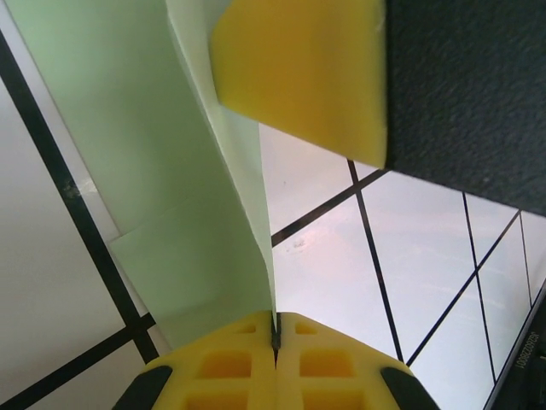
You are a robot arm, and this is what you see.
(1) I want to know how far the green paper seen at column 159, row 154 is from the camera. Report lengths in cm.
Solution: 9.1
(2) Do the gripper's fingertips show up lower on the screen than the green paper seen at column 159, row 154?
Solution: yes
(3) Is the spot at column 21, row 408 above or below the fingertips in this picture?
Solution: below
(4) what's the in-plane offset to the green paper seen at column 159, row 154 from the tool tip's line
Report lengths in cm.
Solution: 3.2 to the left, then 4.4 up
